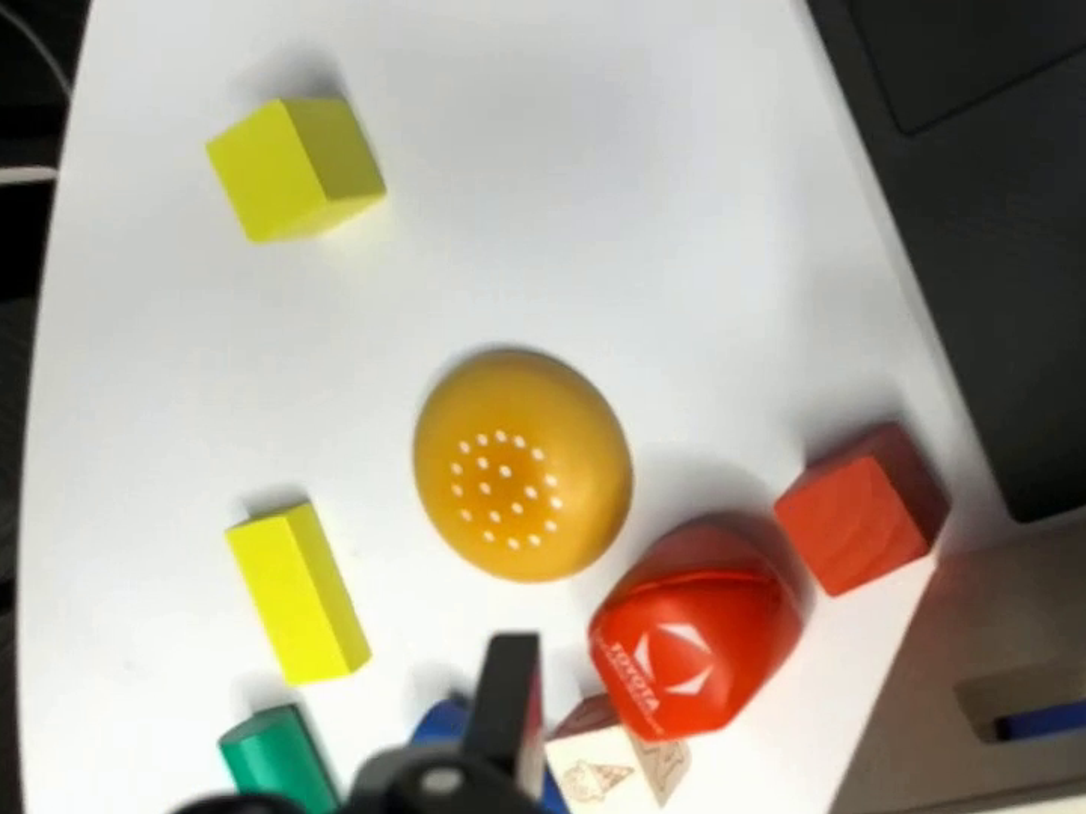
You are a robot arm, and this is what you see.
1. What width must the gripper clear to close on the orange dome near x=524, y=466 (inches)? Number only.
2.7
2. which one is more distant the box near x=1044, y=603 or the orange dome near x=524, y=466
orange dome
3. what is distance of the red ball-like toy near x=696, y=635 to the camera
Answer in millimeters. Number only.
269
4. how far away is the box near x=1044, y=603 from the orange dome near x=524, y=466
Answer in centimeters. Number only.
14.1
